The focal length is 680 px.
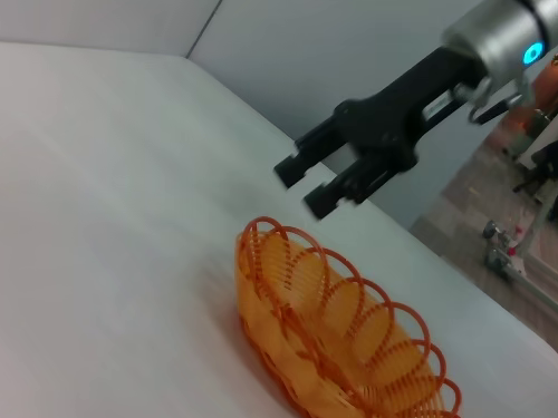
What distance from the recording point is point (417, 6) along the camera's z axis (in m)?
0.81

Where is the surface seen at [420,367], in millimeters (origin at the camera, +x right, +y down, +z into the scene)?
(89, 101, 427)

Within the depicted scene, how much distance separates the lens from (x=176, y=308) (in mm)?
397

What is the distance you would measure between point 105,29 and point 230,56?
8.88 inches

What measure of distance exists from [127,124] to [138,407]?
0.32 meters

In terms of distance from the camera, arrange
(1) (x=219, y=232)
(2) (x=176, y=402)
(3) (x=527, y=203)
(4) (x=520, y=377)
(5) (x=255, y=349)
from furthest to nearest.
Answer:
(3) (x=527, y=203)
(4) (x=520, y=377)
(1) (x=219, y=232)
(5) (x=255, y=349)
(2) (x=176, y=402)

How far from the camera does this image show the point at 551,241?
449.9 cm

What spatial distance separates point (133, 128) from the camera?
1.896ft

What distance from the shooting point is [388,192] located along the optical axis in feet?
2.93

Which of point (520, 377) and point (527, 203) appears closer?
point (520, 377)

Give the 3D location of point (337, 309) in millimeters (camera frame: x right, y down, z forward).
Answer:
(40, 69, 461)

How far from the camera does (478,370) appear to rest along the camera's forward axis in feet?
1.93

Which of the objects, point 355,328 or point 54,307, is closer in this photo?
point 54,307

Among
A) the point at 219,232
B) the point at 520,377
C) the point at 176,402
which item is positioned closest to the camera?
the point at 176,402

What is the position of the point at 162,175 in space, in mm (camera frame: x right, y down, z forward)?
(-91, -26, 535)

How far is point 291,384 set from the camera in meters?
0.37

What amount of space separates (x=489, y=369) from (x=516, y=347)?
0.355 feet

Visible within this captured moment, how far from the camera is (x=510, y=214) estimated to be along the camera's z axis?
180.05 inches

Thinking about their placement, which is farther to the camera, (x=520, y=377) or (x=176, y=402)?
(x=520, y=377)

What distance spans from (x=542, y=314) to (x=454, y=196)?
105.2 centimetres

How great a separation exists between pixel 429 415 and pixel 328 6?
569mm

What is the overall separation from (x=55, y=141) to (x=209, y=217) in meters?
0.12

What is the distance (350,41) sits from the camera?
32.99 inches
